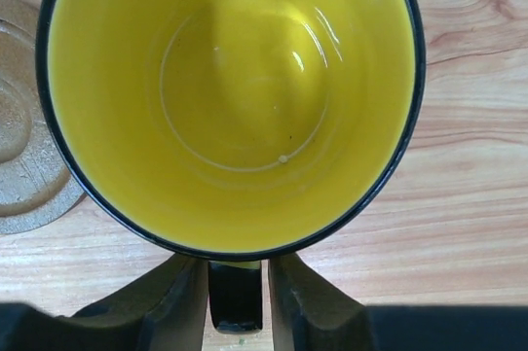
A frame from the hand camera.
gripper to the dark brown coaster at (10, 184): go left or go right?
left

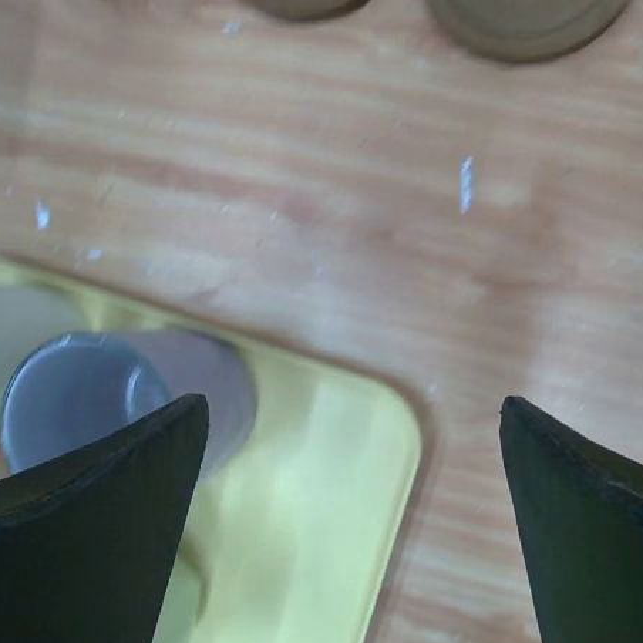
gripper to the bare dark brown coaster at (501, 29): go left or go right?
right

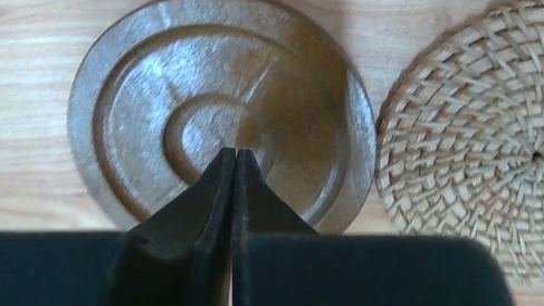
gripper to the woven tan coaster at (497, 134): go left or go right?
right

